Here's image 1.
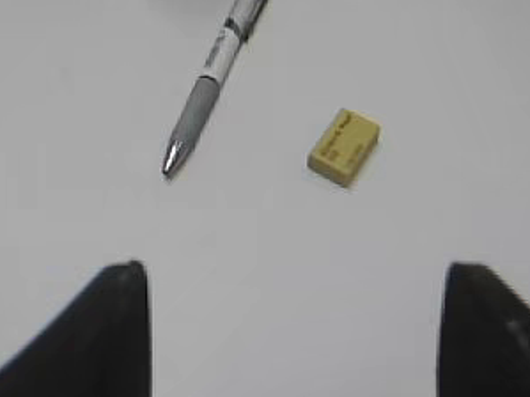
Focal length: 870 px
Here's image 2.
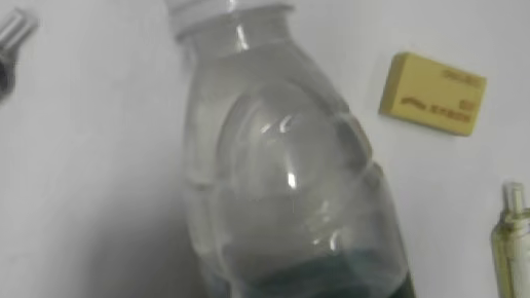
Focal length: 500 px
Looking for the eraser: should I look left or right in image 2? Right.
